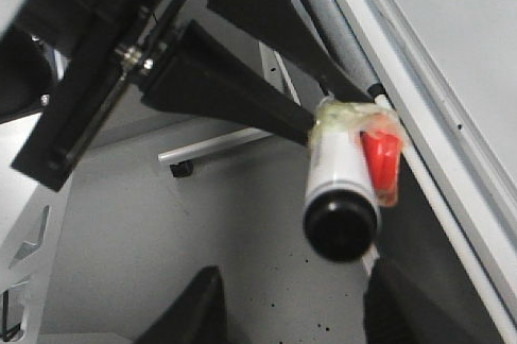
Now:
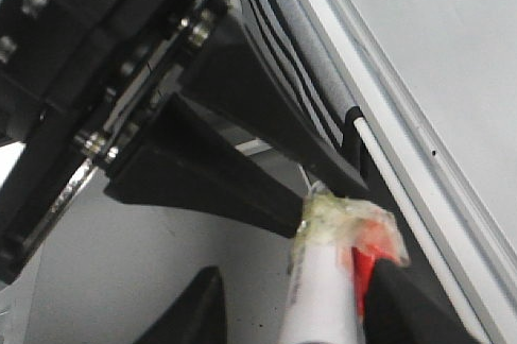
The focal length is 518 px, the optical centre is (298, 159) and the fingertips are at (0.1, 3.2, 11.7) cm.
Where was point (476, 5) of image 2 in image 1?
out of view
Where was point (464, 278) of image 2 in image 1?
[485, 252]
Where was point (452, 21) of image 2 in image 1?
out of view
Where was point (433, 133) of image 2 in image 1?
[460, 107]
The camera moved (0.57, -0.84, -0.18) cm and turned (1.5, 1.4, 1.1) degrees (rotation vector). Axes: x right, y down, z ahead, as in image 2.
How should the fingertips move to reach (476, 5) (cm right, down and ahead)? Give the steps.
Same point in image 1: out of view, so can't triangulate
Estimated depth: about 22.2 cm
Right of the camera: about 7.5 cm
Down from the camera: about -6.5 cm
From the fingertips = (right, down, depth) - fingertips = (7.5, -6.5, 22.2) - (0.1, 3.2, 11.7) = (7.4, -9.7, 10.5) cm
Is that point where the fingertips would close? no
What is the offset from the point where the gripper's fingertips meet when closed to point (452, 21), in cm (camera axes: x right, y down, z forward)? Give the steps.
Same point in image 1: out of view, so can't triangulate
Estimated depth: about 24.3 cm
Right of the camera = (x - centre x) * depth / focal length = (452 - 298) * 24.3 / 518 = 7.2 cm
Down from the camera = (y - centre y) * depth / focal length = (21 - 159) * 24.3 / 518 = -6.5 cm
From the fingertips = (right, down, depth) - fingertips = (7.2, -6.5, 24.3) - (0.1, 3.2, 11.7) = (7.1, -9.7, 12.6) cm
Is that point where the fingertips would close? no
